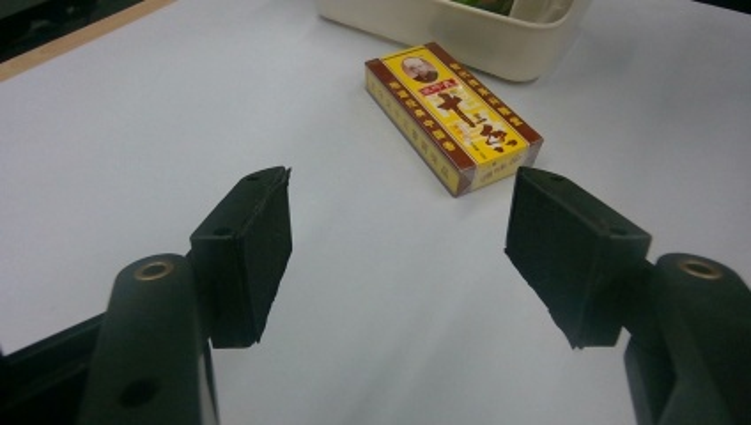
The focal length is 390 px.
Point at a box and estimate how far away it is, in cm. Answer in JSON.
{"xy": [473, 140], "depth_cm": 22.2}
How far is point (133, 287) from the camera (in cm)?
6.9
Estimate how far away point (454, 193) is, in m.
0.224
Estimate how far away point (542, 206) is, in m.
0.090
